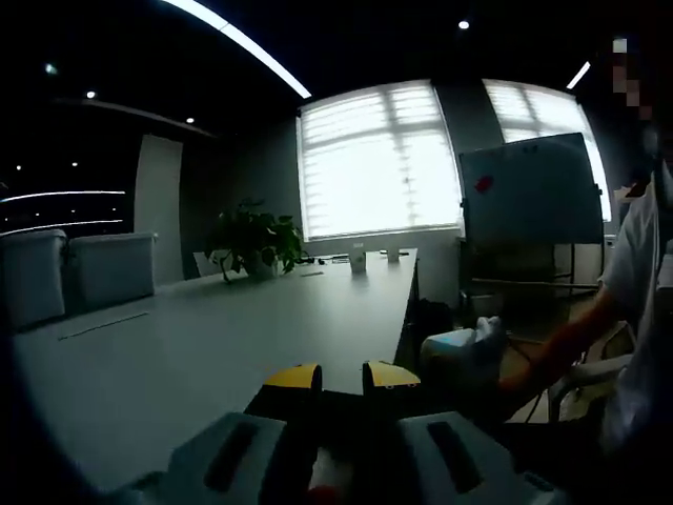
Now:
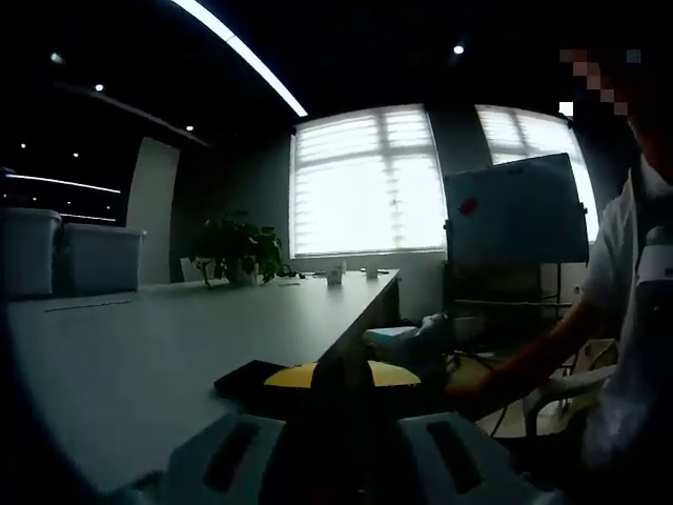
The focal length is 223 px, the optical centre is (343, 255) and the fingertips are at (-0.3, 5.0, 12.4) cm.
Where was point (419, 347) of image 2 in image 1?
[482, 353]
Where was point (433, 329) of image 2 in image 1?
[493, 335]
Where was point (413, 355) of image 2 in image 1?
[477, 358]
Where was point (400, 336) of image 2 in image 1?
[465, 345]
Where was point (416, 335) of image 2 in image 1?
[478, 340]
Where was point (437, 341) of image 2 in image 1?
[497, 345]
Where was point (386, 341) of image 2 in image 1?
[454, 351]
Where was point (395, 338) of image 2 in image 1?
[462, 347]
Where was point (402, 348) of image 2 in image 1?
[468, 355]
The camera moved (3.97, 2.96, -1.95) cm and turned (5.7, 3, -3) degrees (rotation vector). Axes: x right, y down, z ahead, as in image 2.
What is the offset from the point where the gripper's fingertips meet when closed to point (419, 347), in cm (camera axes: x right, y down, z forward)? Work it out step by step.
Match in image 1: (482, 353)
Lens distortion: too large to triangulate
Depth by eye: about 16.3 cm
Right of the camera: about 6.1 cm
Down from the camera: about 7.5 cm
Offset = (right, down, depth) - fingertips = (6.1, 7.5, 16.3) - (-0.3, 5.0, 12.4) = (6.4, 2.5, 3.9) cm
Would the fingertips close on that exact spot? no
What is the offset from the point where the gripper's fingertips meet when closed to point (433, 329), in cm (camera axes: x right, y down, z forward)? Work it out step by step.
Match in image 1: (493, 335)
Lens distortion: too large to triangulate
Depth by eye: about 16.6 cm
Right of the camera: about 7.4 cm
Down from the camera: about 6.1 cm
Offset = (right, down, depth) - fingertips = (7.4, 6.1, 16.6) - (-0.3, 5.0, 12.4) = (7.7, 1.1, 4.2) cm
Would the fingertips close on that exact spot? no
